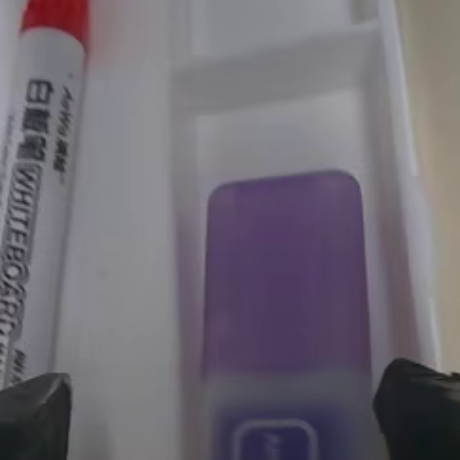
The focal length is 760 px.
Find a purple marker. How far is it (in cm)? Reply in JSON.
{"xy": [286, 288], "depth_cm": 11.1}
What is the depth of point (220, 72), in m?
0.145
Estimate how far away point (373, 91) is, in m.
0.137
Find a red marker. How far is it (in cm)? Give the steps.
Location: (21, 279)
Edge pixels: (4, 150), (74, 158)
Apparent size = √((74 - 4)² + (158 - 150)²) = 70 px
Actual size ≈ 1.3 cm
Depth = focal length · actual size / apparent size = 760 · 1.3 / 70 = 14.1 cm
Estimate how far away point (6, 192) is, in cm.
14.0
